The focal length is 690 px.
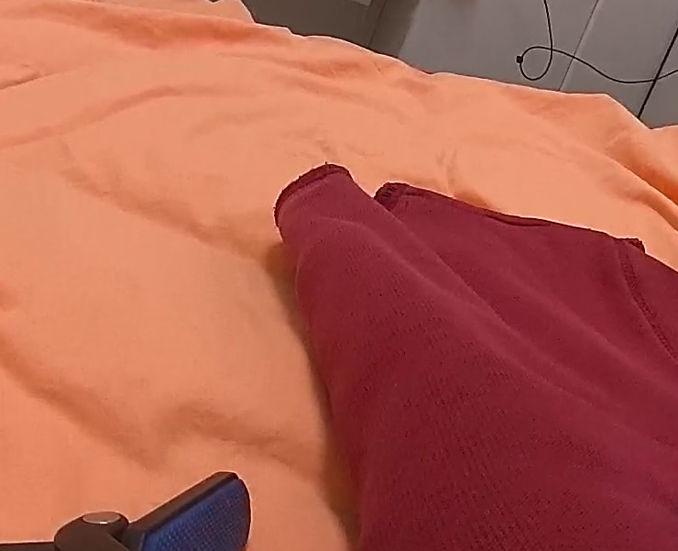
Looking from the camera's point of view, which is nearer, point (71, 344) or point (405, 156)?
point (71, 344)

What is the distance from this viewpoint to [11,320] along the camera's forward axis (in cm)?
19.0

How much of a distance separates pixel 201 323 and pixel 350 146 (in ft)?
0.75

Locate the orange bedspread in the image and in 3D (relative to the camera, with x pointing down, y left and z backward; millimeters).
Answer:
(4, 250), at (-10, 117, -218)

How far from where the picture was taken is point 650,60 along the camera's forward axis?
1.78 metres

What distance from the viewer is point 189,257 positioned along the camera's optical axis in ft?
0.83

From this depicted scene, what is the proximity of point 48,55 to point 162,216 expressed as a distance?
0.23 meters

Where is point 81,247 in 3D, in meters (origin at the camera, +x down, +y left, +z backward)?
(-0.011, 0.094, -0.237)

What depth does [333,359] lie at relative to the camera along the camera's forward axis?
0.19 meters

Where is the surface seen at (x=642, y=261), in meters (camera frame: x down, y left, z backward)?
(-0.008, -0.141, -0.300)

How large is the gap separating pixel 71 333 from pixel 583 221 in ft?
1.11

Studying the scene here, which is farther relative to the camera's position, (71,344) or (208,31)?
(208,31)

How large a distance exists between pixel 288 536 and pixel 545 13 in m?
1.82

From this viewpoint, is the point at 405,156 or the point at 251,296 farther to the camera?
the point at 405,156

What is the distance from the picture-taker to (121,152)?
1.045 ft

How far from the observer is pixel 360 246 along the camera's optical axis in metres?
0.21

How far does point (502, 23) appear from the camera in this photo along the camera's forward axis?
67.29 inches

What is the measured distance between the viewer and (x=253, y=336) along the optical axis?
0.22 metres
